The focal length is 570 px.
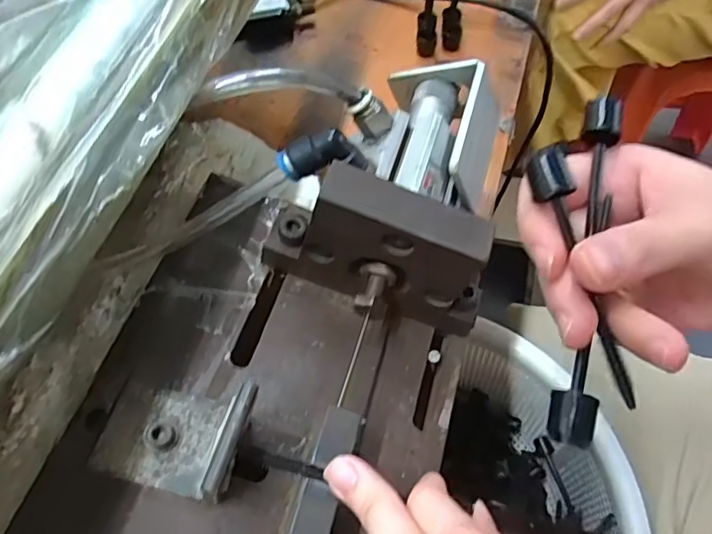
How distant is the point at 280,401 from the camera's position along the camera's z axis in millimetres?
247

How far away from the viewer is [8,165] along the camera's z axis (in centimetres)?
17.4

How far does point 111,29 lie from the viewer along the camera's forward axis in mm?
206

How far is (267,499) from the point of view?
0.23 metres

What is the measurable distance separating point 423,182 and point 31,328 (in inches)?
5.84

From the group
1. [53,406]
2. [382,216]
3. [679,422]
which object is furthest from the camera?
[679,422]

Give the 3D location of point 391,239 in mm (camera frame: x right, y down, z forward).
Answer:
(15, -11, 223)

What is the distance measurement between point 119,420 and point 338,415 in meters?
0.08

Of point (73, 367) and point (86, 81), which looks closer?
point (86, 81)

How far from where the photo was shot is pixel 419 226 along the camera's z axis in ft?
0.70

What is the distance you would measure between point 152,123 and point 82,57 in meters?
0.03

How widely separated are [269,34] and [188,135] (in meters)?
0.16

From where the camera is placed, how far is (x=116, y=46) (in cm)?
20.5

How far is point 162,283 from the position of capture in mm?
259

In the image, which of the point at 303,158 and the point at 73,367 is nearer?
the point at 303,158

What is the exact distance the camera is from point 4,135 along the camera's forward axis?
0.18 meters

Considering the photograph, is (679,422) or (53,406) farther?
(679,422)

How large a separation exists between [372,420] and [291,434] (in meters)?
0.04

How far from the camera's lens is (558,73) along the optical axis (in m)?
0.66

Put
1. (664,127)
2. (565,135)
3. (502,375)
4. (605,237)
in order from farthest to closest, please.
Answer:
1. (664,127)
2. (565,135)
3. (502,375)
4. (605,237)

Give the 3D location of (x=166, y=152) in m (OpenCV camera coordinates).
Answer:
(-0.099, -0.061, 0.308)

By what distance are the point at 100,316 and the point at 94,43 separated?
0.12 m

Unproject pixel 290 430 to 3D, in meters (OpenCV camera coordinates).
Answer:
(-0.027, 0.068, 0.242)
